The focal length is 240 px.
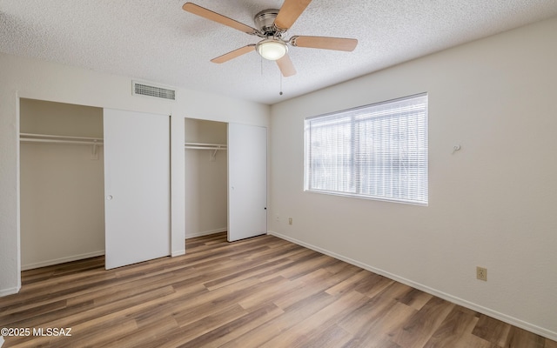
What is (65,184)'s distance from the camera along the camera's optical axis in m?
3.30

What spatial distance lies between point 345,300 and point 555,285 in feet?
5.36

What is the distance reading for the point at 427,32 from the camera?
6.91 ft

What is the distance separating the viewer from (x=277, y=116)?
451 cm

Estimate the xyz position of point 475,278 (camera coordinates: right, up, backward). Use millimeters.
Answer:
(1853, -986, -2236)

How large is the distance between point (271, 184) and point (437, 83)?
3.03m

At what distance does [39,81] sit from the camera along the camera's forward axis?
2.64 metres

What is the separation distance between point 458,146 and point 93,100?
4140 mm

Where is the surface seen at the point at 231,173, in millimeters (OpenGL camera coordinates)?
(-819, 8, -4184)

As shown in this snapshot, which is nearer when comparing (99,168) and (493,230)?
(493,230)

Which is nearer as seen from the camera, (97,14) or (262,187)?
(97,14)

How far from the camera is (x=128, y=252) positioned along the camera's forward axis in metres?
3.21

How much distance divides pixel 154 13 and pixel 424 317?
3402mm

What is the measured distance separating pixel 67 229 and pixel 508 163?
5.18 metres

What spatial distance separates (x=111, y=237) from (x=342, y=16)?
11.8ft

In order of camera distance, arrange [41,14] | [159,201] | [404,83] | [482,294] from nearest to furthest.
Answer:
[41,14] → [482,294] → [404,83] → [159,201]

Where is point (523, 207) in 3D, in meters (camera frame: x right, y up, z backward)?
(2.06, -0.28, -2.00)

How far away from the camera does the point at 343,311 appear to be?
2.21 m

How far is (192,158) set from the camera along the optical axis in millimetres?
4441

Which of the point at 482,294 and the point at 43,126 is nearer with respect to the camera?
the point at 482,294

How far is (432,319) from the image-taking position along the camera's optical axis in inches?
82.3

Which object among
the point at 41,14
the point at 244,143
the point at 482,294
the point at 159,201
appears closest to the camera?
the point at 41,14

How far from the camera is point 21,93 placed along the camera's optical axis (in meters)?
2.56
